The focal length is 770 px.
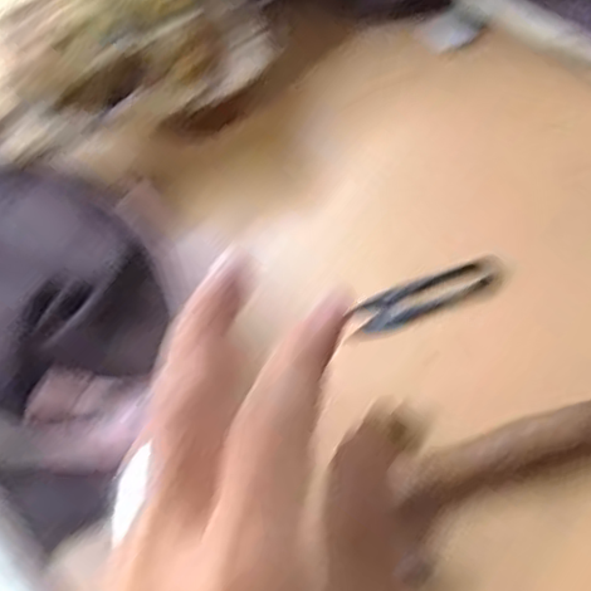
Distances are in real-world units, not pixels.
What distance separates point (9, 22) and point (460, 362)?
1.127ft

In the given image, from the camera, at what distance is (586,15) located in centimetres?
49.2

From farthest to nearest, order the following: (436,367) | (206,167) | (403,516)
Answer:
(206,167) > (436,367) > (403,516)

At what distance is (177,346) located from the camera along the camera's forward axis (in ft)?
0.605

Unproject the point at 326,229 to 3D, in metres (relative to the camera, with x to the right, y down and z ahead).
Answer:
(0.026, -0.050, 0.585)

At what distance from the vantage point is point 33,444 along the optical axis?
461mm

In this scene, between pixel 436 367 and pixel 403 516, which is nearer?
pixel 403 516

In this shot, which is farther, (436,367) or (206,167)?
(206,167)

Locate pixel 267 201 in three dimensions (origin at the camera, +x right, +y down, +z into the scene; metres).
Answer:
(-0.018, -0.070, 0.584)

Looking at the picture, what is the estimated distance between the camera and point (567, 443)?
42.8cm

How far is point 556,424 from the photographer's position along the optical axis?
428mm

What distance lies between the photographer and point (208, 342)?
0.185m

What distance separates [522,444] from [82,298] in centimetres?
27.8

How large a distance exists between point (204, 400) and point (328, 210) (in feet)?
1.369

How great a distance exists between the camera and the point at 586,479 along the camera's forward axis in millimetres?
427

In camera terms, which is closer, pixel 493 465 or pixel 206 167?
pixel 493 465

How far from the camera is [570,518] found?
0.427 m

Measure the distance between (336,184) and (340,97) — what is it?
2.49 inches

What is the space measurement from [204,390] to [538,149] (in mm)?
417

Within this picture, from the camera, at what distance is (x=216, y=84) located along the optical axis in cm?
50.6

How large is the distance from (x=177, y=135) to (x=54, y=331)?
171 mm

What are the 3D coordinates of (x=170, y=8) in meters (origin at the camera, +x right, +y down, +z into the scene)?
(-0.071, -0.170, 0.473)

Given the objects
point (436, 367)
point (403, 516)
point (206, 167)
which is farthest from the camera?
point (206, 167)
